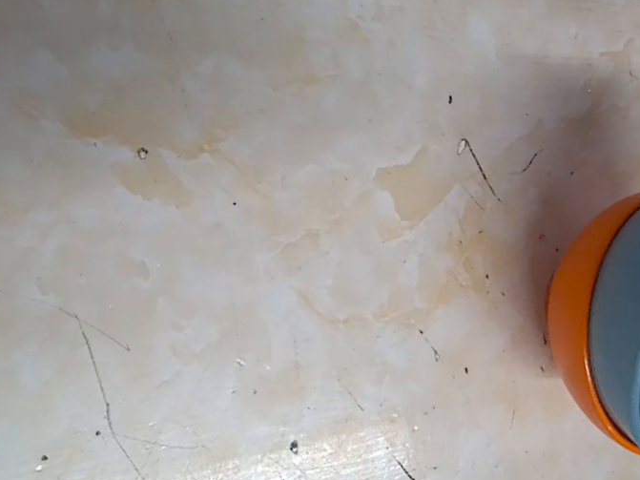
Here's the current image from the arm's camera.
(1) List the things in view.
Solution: Rounded orange and grey object, pale marbled surface, dark hairs or fibres, small specks of debris.
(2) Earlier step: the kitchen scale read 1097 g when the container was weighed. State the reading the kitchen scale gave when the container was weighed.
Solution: The kitchen scale read 1097 g.
(3) How far away from the viewer does the orange bowl at (575, 316) sit?
Solution: 27cm
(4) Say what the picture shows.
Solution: A pale, marbled surface scattered with specks and thin dark strands, with part of a rounded orange and grey object at the right edge.
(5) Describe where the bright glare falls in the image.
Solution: Along the bottom, near the centre.
